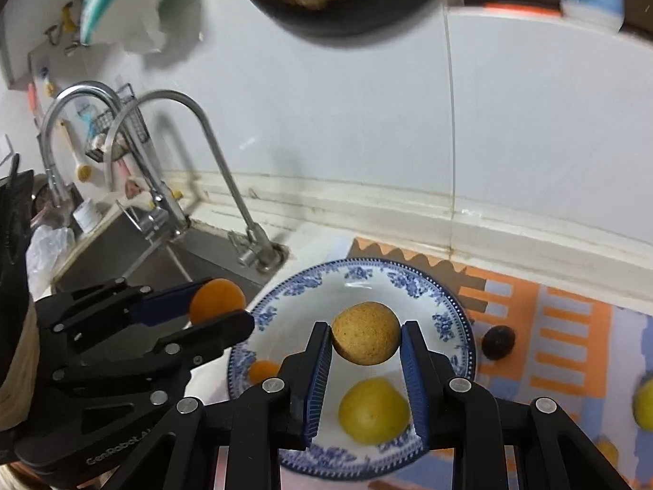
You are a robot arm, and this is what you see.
(1) Using the usual image convention with the origin at the top-left corner, which has a greater row index: the yellow-green fruit at pixel column 373, row 414 or the yellow fruit at pixel column 367, row 330?
Solution: The yellow-green fruit.
(2) In a camera coordinate system whose z axis points into the scene, would the yellow-green fruit at pixel column 373, row 414 sit at a lower z than the yellow fruit at pixel column 367, row 330?
Solution: No.
(3) If they were exactly equal in size, which would fill more of the frame: the yellow-green fruit at pixel column 373, row 414 or the yellow fruit at pixel column 367, row 330?
Solution: The yellow fruit.
(4) If the image is revealed gradually from the bottom up, which of the yellow-green fruit at pixel column 373, row 414 or the yellow fruit at pixel column 367, row 330 appears last?
Solution: The yellow fruit.
